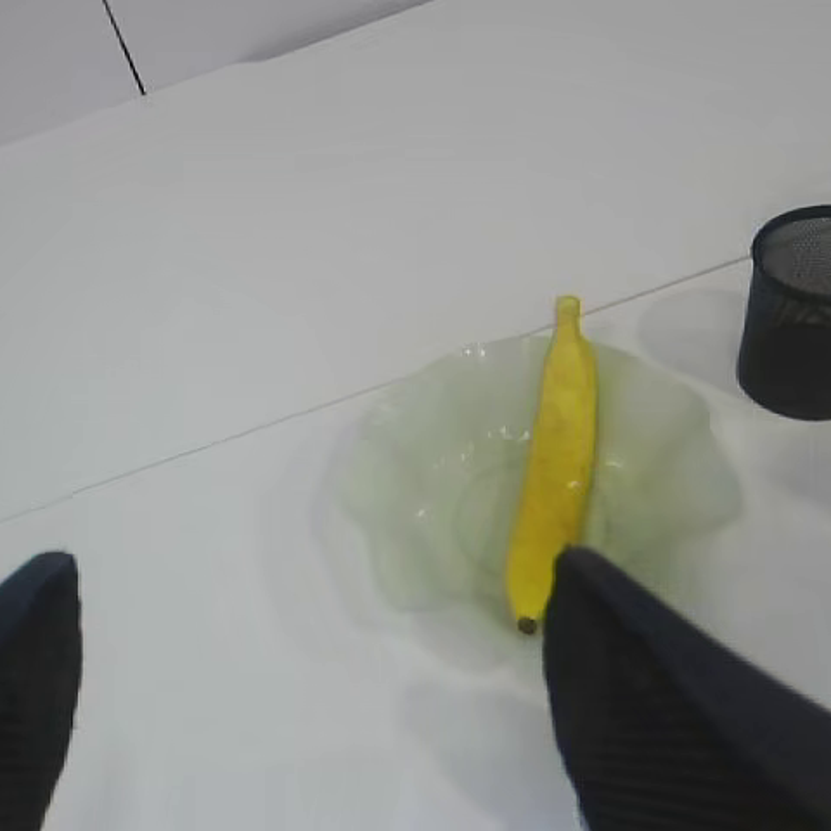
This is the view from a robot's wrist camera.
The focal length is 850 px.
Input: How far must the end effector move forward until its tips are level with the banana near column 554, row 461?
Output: 365 millimeters
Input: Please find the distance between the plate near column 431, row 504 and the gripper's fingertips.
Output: 443 millimeters
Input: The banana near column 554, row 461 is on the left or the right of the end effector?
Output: right
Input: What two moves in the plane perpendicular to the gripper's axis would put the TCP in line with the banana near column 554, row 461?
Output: right 152 millimeters, down 154 millimeters
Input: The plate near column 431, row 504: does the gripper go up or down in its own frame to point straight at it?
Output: down
